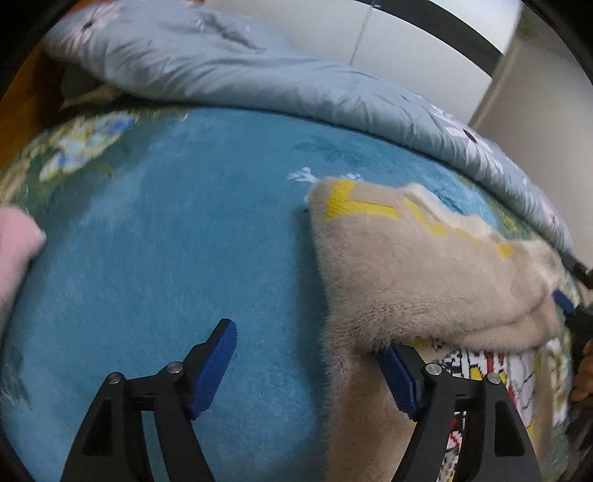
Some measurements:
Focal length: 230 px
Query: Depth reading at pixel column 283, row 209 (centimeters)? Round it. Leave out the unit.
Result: 18
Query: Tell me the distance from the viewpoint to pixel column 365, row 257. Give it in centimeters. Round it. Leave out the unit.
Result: 12
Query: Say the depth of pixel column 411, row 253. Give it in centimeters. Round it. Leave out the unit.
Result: 12
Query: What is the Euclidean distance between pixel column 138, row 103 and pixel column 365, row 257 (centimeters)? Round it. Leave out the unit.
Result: 47
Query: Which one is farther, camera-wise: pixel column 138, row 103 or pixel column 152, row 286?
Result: pixel column 138, row 103
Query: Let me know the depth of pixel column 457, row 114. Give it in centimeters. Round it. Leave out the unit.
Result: 122
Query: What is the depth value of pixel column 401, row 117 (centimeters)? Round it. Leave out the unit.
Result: 31
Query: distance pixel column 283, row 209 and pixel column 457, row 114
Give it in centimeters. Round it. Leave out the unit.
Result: 199
